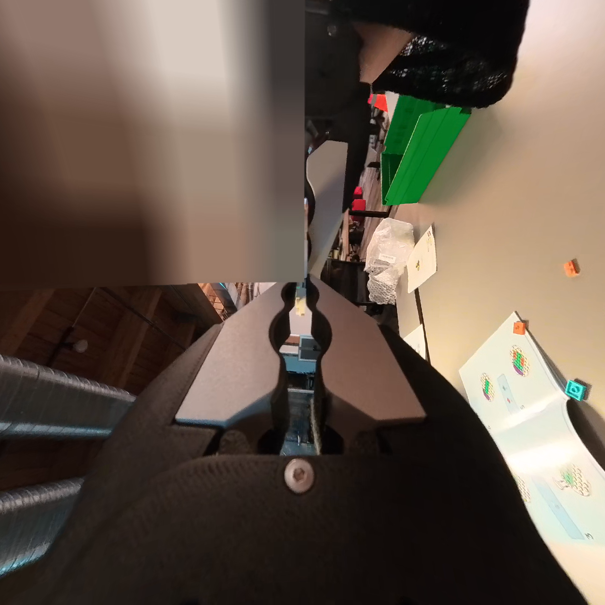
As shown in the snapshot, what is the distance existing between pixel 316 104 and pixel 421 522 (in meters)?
0.180

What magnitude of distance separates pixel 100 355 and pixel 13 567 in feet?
6.015

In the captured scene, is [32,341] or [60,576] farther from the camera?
[32,341]

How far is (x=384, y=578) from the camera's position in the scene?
0.127ft

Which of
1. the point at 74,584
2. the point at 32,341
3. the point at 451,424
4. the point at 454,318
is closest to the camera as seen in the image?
the point at 74,584

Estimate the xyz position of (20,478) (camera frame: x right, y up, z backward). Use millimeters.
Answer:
(-2476, -1545, -2225)

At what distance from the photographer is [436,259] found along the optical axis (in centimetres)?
61.2

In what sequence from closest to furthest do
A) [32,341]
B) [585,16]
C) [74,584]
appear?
[74,584] < [585,16] < [32,341]

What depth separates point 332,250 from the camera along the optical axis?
14.168ft

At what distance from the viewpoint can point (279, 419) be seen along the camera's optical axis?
74 millimetres

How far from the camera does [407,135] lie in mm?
756

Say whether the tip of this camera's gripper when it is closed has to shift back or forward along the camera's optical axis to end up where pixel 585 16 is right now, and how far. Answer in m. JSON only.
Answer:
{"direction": "forward", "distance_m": 0.140}

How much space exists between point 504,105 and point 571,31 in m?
0.109

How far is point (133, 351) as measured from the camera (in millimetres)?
3115

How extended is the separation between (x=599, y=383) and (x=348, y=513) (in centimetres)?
35.6

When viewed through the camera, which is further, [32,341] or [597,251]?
[32,341]

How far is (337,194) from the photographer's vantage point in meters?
0.160

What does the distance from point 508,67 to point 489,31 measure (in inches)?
1.47

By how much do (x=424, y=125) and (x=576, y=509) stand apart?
638 mm

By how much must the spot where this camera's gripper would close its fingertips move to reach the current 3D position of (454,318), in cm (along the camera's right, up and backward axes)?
(30.9, -4.8, -36.3)

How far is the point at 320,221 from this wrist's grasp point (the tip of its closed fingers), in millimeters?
40

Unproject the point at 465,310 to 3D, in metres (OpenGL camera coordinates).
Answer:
(0.311, -0.015, -0.484)

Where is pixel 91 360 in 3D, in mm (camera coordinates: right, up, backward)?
(-2377, -654, -2855)

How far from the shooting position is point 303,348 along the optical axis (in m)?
2.430

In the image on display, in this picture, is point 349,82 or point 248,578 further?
point 349,82

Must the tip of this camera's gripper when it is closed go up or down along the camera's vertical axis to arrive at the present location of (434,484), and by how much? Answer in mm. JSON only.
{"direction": "down", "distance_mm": 50}

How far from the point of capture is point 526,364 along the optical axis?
1.102 feet
